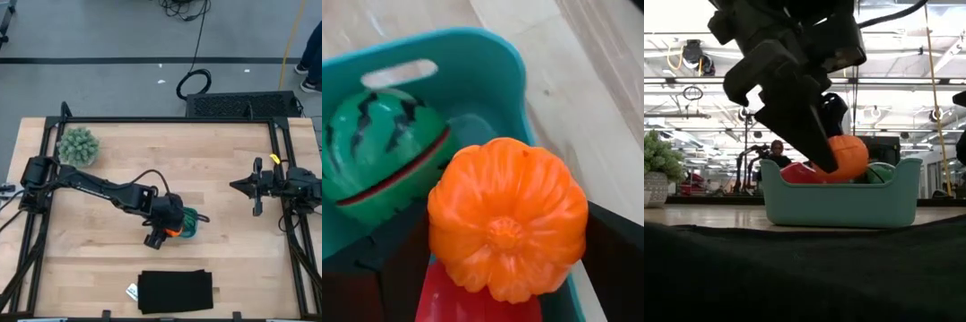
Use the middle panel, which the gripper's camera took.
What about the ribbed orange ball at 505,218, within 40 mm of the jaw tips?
Yes
